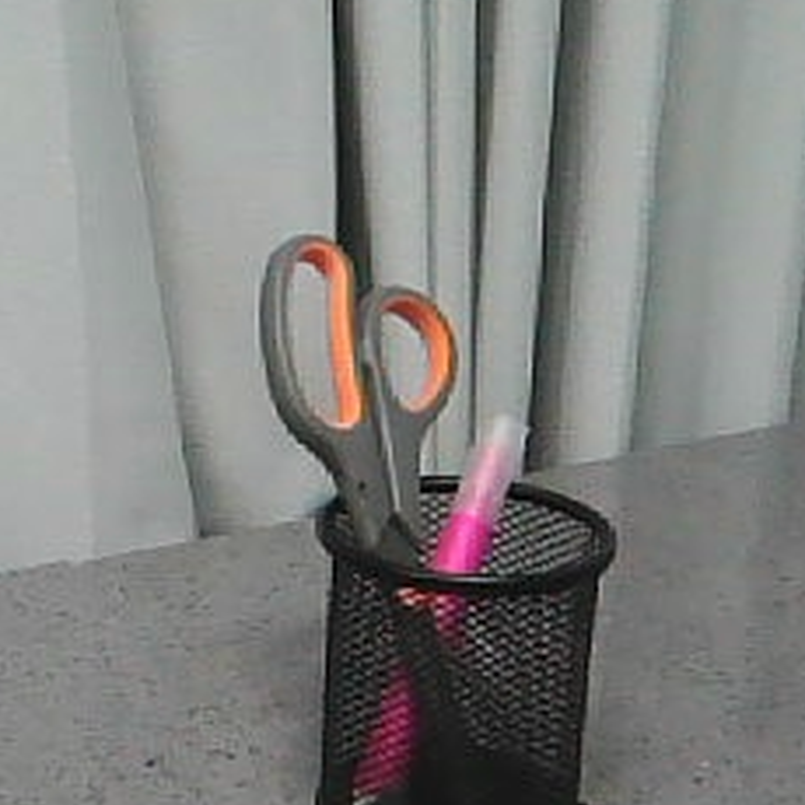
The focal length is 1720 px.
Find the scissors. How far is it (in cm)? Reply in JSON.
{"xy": [369, 446], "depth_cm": 51.1}
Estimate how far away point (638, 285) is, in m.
0.873
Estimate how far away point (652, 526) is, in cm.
77.9
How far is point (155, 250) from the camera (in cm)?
74.7
